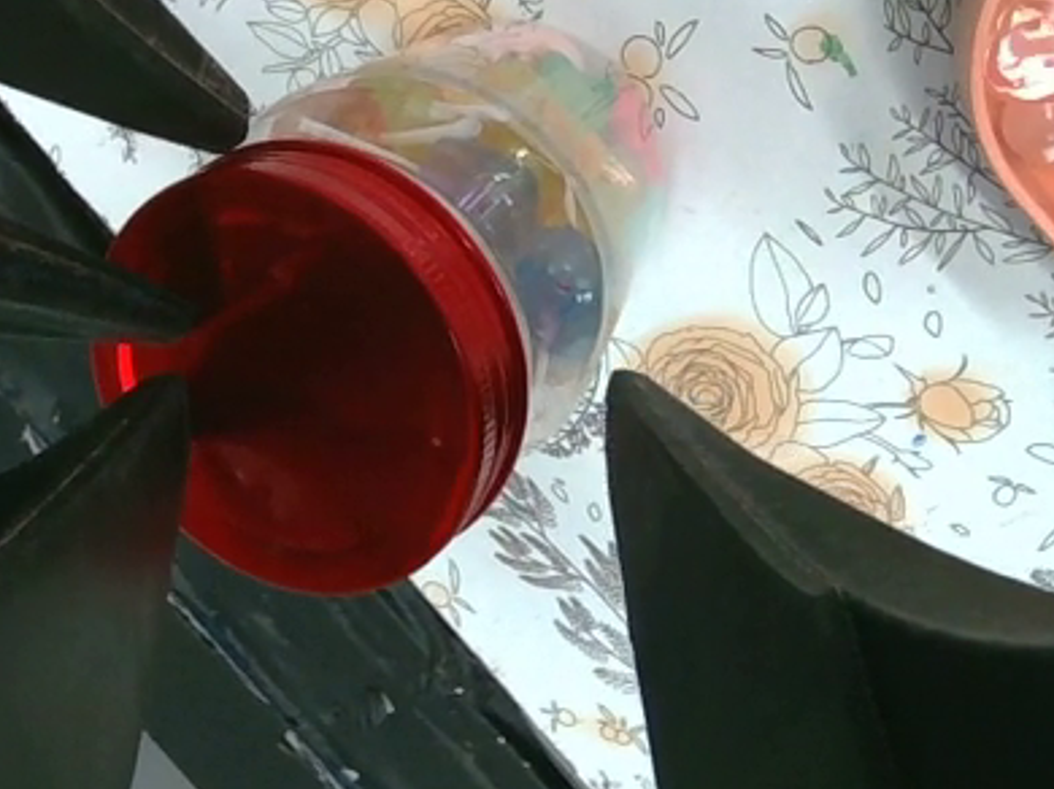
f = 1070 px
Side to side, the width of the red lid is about 4.8 centimeters.
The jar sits 13.1 centimeters from the camera.
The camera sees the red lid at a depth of 13.7 centimeters.
